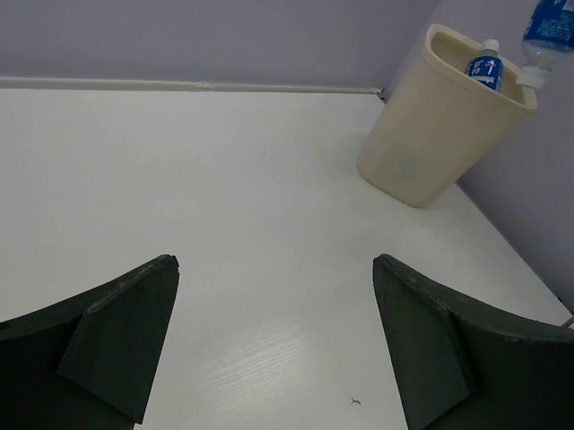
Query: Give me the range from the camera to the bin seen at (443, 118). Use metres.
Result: The camera is 0.558 metres from the bin seen at (443, 118).
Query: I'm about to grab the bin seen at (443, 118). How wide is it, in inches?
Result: I'd estimate 7.2 inches.
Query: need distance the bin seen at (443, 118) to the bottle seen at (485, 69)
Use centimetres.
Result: Looks like 13.0 centimetres.
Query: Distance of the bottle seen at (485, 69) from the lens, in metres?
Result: It's roughly 0.588 metres from the lens.
